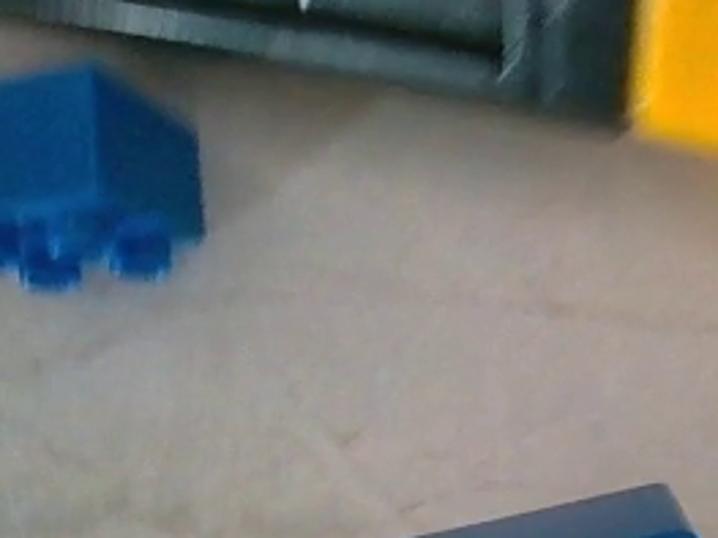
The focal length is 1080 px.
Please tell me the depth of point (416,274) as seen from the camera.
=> 173 millimetres
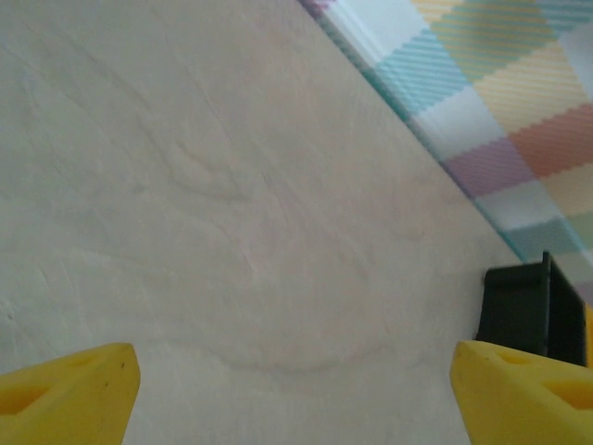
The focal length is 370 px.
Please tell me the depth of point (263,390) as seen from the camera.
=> 261 millimetres
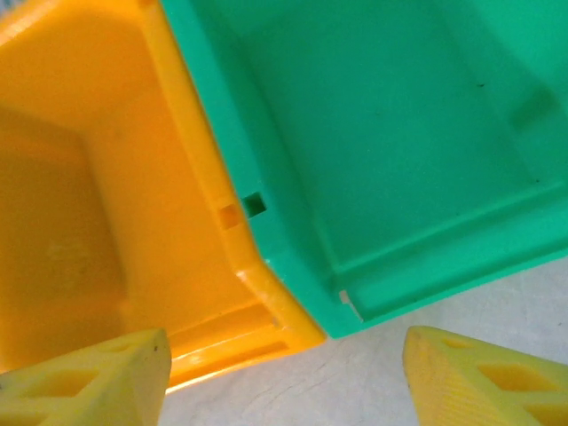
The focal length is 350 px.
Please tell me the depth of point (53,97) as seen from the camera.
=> 187 millimetres
